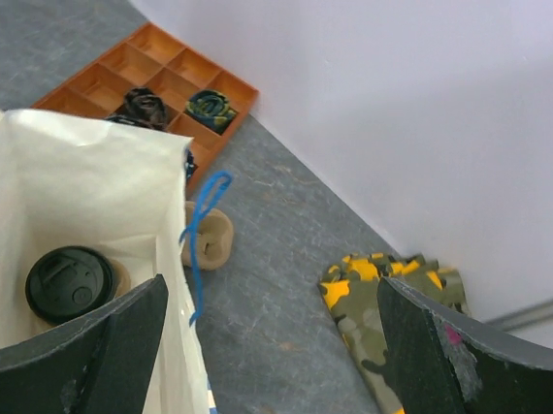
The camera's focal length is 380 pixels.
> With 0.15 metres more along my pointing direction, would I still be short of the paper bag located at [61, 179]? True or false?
true
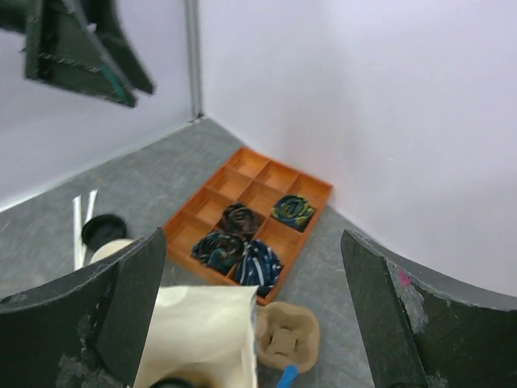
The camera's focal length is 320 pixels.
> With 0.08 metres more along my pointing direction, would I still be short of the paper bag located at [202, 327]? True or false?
false
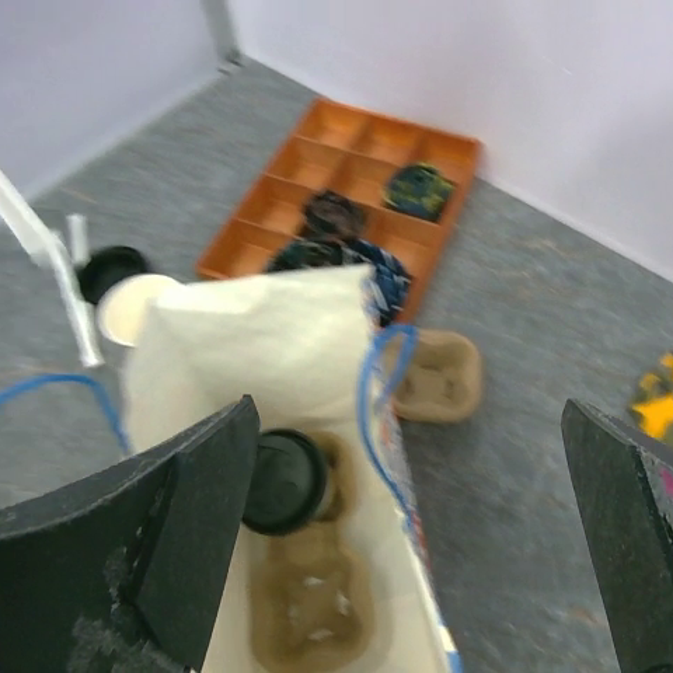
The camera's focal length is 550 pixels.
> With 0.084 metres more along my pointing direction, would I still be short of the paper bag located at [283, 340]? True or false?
true
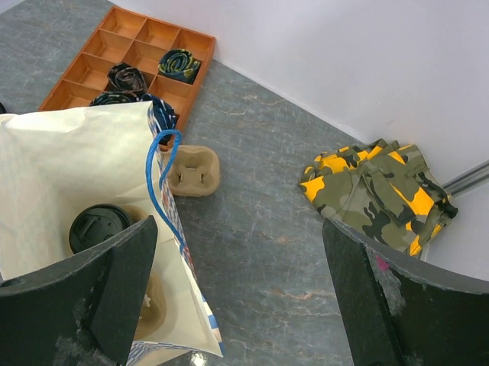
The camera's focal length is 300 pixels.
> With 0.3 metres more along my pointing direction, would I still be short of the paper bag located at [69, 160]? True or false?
false
